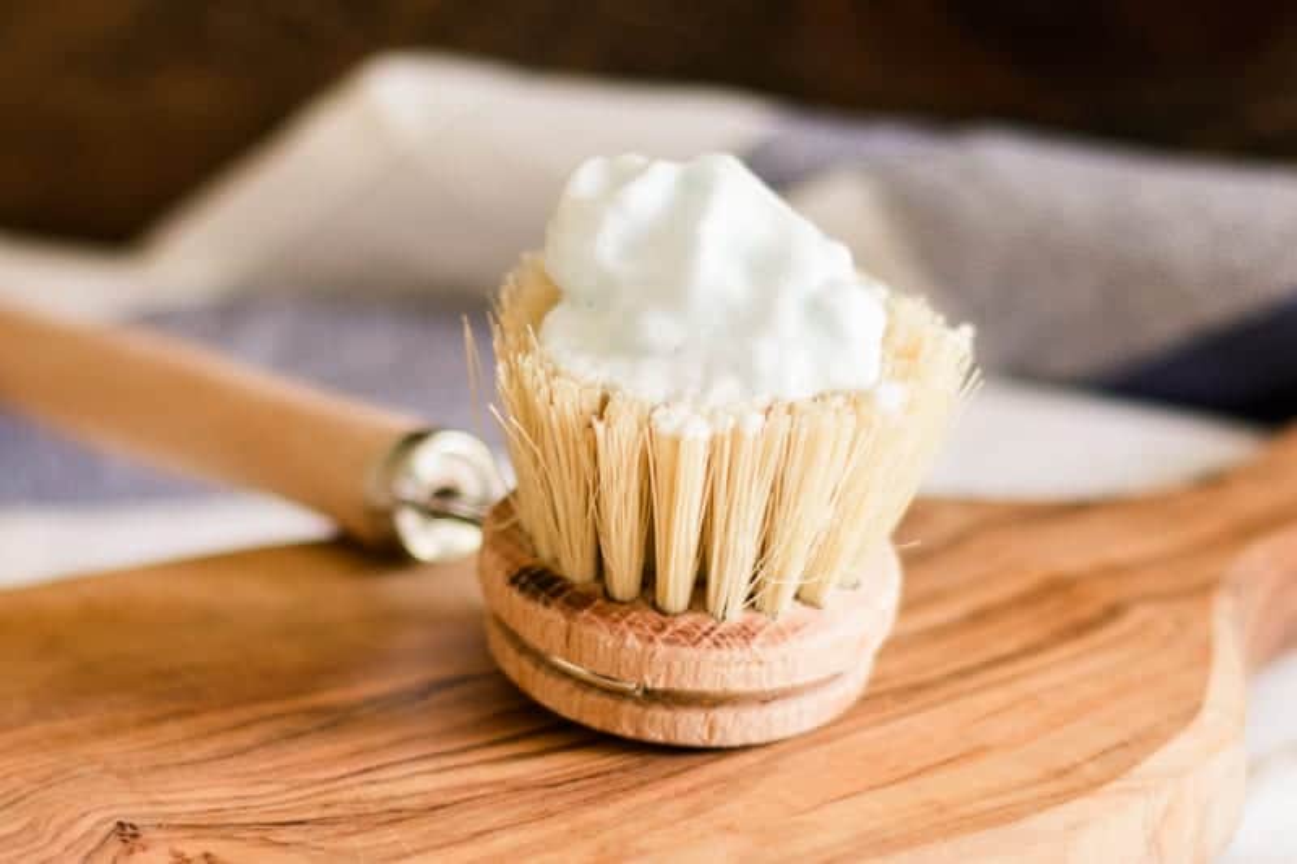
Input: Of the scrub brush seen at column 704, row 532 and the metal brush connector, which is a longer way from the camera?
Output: The metal brush connector
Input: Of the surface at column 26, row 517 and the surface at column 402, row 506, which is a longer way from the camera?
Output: The surface at column 26, row 517
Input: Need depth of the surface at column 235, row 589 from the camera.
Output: 12.8 inches
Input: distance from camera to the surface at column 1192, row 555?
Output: 13.5 inches
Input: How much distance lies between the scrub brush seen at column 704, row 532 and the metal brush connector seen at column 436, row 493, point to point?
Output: 2.5 inches
